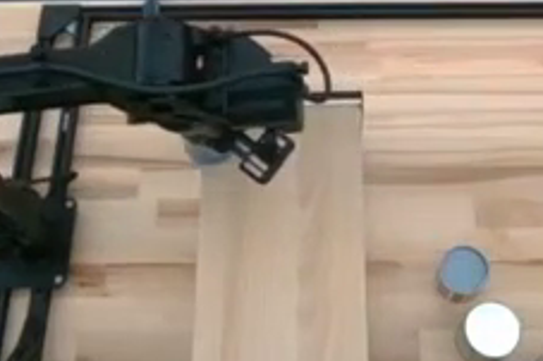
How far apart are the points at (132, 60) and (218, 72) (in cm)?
7.5
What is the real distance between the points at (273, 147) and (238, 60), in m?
0.093
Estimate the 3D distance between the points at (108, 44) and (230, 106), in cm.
11.2
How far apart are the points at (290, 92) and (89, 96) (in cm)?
16.5
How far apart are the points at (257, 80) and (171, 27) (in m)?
0.085
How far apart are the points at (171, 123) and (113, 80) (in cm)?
7.6
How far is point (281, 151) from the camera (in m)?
0.766
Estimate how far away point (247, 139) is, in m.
0.774
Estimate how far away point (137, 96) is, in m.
0.605
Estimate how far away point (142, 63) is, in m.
0.599
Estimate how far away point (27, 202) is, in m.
0.904
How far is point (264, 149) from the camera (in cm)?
76.7
